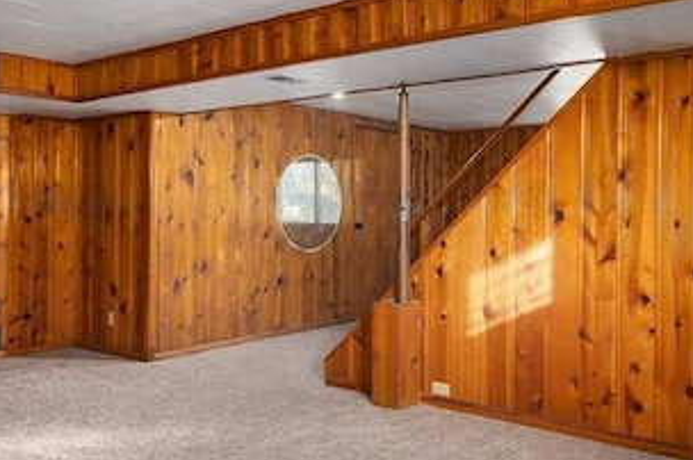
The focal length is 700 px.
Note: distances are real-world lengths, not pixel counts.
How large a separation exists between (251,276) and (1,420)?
2.91 metres

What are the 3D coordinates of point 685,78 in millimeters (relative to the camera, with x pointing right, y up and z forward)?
(1734, 776, 3472)

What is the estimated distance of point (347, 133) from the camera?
789 centimetres

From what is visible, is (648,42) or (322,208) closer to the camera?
(648,42)

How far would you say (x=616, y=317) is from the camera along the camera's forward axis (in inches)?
146

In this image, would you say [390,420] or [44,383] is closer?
[390,420]

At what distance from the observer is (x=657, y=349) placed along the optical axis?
358cm

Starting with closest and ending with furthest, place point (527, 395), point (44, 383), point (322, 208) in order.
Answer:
point (527, 395)
point (44, 383)
point (322, 208)

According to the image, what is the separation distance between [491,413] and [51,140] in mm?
4547

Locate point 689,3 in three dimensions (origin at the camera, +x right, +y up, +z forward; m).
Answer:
(1.33, 0.88, 2.62)

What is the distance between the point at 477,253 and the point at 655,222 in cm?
110

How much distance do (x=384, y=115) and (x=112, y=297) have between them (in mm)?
3458

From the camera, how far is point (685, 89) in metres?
3.47

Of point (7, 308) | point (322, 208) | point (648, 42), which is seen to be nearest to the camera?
point (648, 42)

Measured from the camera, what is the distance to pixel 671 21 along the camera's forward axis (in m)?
2.89

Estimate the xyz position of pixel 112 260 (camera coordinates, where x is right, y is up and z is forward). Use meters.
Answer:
(-2.04, -0.26, 6.19)

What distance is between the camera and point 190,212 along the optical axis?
6.21m

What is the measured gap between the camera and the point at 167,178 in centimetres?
600

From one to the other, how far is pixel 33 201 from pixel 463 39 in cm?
449

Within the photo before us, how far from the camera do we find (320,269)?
7594mm

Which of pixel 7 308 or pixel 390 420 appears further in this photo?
pixel 7 308

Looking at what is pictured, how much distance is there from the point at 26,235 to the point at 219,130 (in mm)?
1916

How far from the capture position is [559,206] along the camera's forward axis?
3928mm
